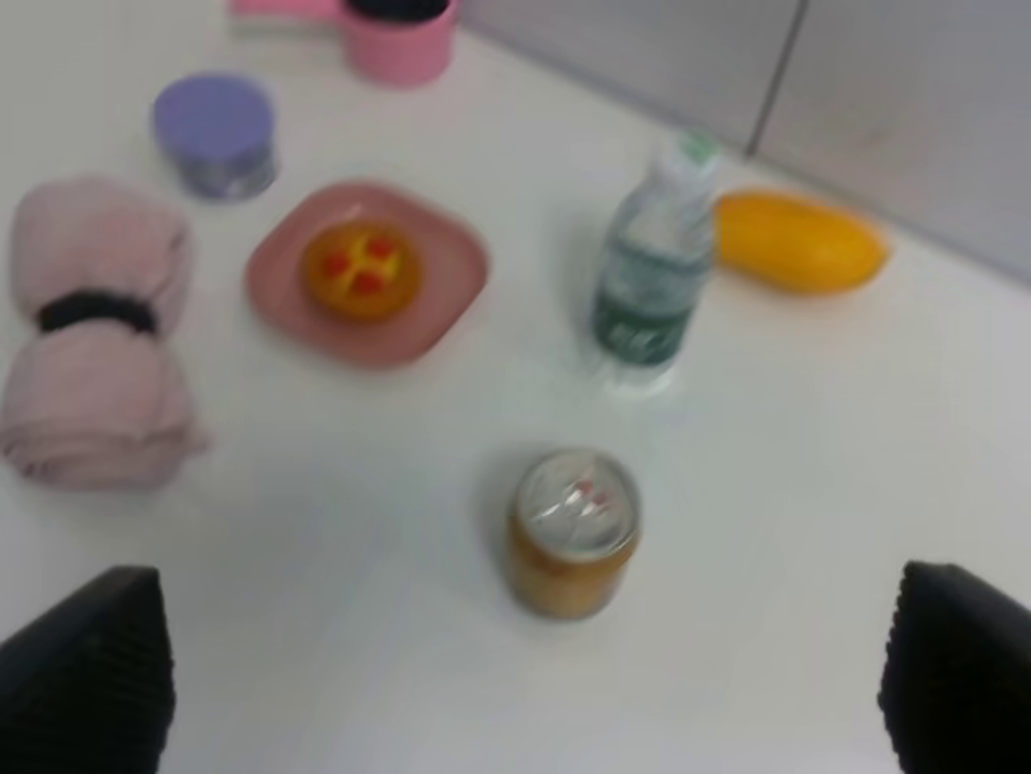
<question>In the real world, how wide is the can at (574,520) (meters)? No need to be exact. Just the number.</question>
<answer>0.06</answer>
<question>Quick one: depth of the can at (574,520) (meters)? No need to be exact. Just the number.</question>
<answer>0.45</answer>
